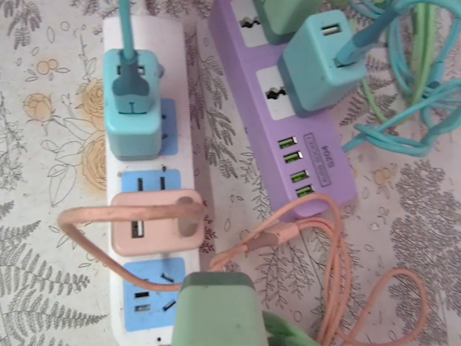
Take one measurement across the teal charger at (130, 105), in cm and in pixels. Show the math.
Actual size ≈ 2.5 cm
Endpoints: (104, 105), (160, 105)
Size in the image = 160 − 104 = 56 px
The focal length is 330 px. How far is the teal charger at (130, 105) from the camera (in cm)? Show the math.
Depth = focal length × actual size / size in the image = 330 × 2.5 / 56 = 14.7 cm
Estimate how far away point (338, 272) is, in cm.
23.0
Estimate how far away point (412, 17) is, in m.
0.293
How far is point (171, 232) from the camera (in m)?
0.144
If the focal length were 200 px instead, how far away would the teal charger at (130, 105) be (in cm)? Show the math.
Depth = focal length × actual size / size in the image = 200 × 2.5 / 56 = 8.9 cm
